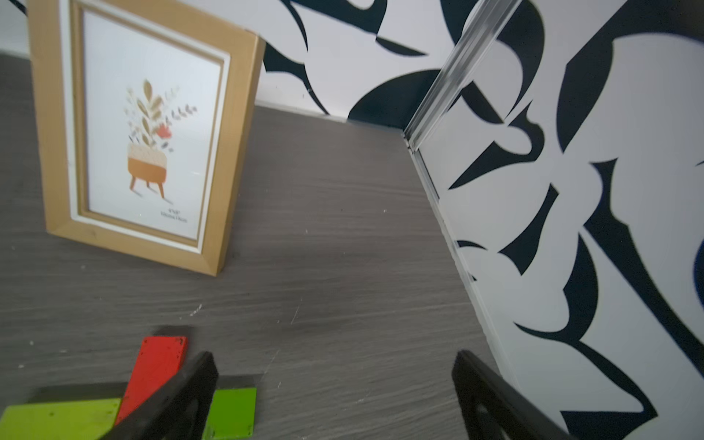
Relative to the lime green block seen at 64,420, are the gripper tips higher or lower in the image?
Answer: higher
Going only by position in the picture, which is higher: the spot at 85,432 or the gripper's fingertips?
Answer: the gripper's fingertips
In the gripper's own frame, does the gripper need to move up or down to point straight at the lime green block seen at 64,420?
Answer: down
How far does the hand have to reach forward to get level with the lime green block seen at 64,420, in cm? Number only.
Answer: 2.4
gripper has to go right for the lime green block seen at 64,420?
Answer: no
